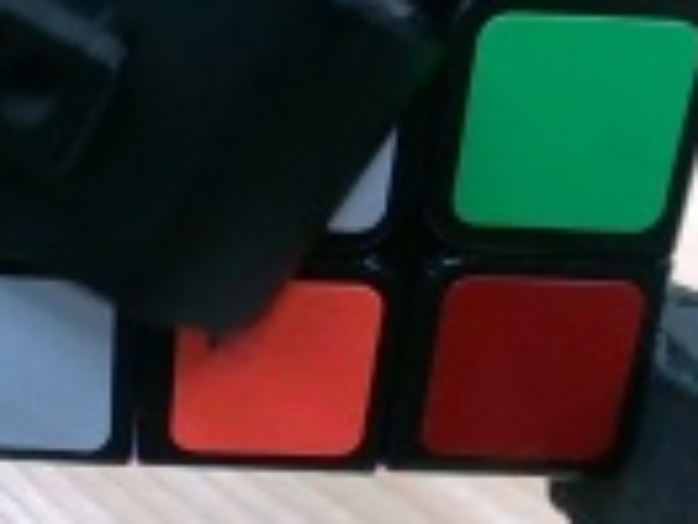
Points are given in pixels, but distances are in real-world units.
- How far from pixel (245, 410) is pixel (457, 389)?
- approx. 15 mm
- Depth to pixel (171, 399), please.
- approx. 82 mm
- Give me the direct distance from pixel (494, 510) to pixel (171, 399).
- approx. 148 mm
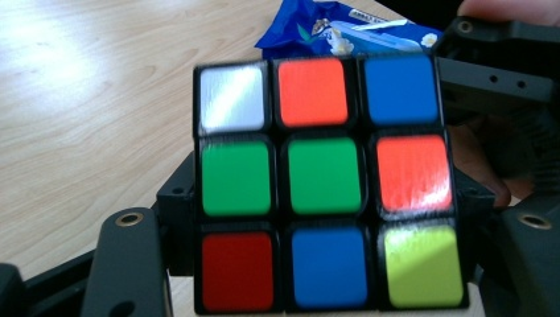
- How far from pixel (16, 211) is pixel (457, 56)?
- approx. 243 mm
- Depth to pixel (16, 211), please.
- approx. 166 mm
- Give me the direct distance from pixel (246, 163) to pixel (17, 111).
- approx. 231 mm
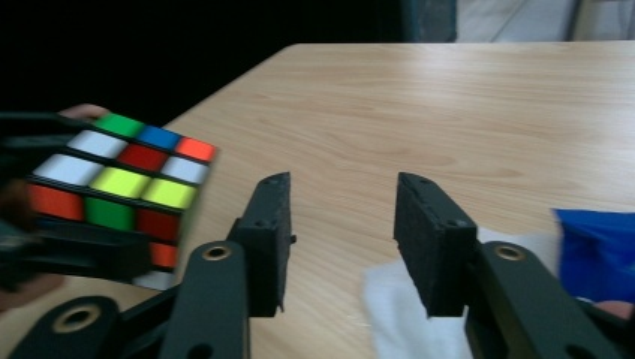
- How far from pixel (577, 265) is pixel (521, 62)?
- approx. 287 mm
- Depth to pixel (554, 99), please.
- approx. 306 mm
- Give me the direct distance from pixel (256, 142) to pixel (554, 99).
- approx. 311 mm
